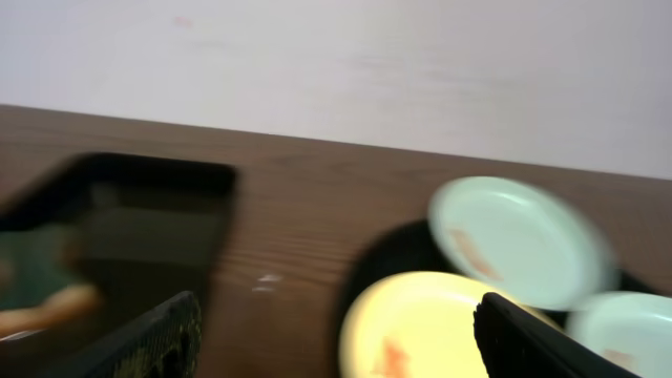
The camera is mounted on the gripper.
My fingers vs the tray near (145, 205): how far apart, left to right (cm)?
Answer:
Probably 22.1cm to the left.
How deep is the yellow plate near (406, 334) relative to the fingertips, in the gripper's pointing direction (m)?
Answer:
About 0.131m along the axis.
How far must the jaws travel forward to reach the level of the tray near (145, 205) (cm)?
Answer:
The tray near (145, 205) is 26.8cm ahead.
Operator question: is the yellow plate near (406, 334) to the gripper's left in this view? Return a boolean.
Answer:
False
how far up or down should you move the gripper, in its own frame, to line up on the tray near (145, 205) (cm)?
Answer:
The TCP, moving up or down in the gripper's own frame to center on the tray near (145, 205), needs to go 11.4cm down.
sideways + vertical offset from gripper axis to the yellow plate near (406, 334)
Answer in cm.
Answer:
The gripper should go 5.7cm to the right and 16.1cm down.
